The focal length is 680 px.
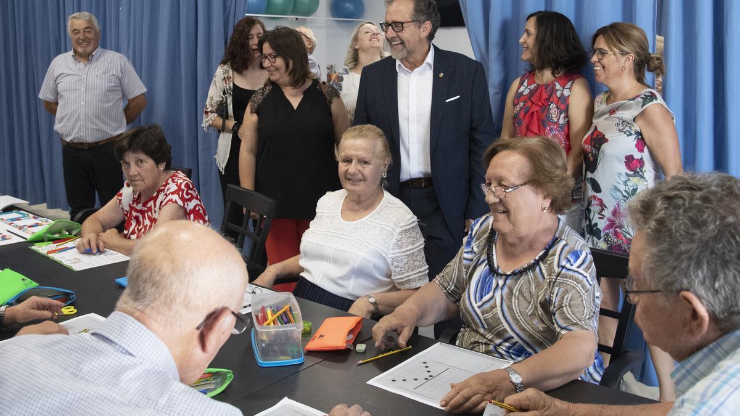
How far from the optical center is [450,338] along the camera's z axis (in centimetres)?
212

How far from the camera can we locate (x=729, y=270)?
104cm

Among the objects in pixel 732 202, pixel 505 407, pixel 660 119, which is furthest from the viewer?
pixel 660 119

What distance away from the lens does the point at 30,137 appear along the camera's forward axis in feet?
23.9

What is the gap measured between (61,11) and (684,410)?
6871 millimetres

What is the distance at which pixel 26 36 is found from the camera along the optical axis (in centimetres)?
709

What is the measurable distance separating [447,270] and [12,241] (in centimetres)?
194

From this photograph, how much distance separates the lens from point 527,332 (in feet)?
6.34

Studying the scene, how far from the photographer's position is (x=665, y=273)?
110cm

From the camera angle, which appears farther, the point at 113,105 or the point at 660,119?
the point at 113,105

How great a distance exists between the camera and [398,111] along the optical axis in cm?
325

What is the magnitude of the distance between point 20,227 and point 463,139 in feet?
6.93

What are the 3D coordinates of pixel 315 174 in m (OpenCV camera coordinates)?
(-0.29, -0.18, 3.59)

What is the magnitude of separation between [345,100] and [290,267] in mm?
1616

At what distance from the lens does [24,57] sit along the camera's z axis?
23.5 ft

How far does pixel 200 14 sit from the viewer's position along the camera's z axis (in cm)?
505

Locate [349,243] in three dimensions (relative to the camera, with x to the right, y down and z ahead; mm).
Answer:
(-75, 134, 2535)

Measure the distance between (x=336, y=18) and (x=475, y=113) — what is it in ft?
12.4

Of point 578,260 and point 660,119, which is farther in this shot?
point 660,119

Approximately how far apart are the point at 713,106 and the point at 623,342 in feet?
4.38

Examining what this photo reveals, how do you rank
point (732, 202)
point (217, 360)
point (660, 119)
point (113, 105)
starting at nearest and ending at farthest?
point (732, 202), point (217, 360), point (660, 119), point (113, 105)

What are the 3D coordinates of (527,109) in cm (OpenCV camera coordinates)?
(72, -45, 309)

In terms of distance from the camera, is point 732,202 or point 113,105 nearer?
point 732,202
